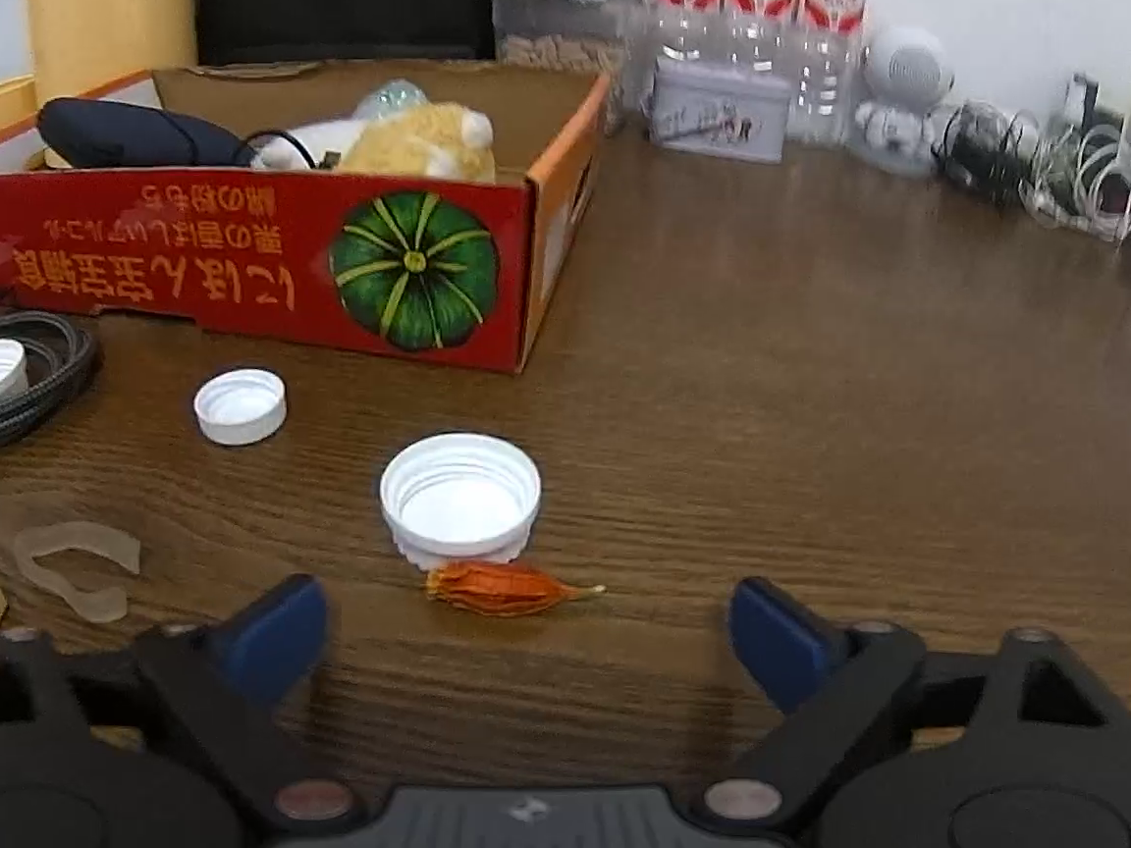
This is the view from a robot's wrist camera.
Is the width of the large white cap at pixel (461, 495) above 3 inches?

no

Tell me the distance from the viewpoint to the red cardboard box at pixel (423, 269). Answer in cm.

23.6 centimeters from the camera.

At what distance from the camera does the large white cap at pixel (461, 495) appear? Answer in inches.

Looks like 7.2 inches.

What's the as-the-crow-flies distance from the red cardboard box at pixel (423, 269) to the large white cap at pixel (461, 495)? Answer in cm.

approx 8.8 centimeters

